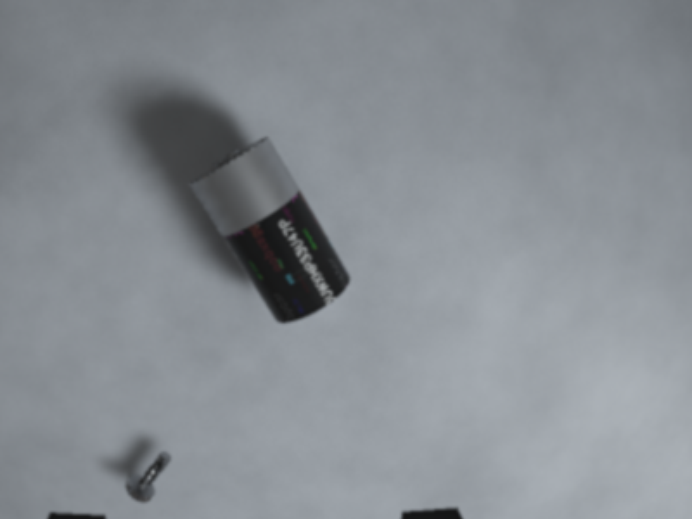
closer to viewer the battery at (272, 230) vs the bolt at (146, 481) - The battery.
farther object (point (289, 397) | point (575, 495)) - Point (575, 495).
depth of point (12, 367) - 233 millimetres.
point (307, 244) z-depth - 206 millimetres.
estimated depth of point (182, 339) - 240 millimetres.
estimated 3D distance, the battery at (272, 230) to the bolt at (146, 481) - 136 millimetres.
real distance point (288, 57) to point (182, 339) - 123 millimetres.
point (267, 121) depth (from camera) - 222 millimetres.
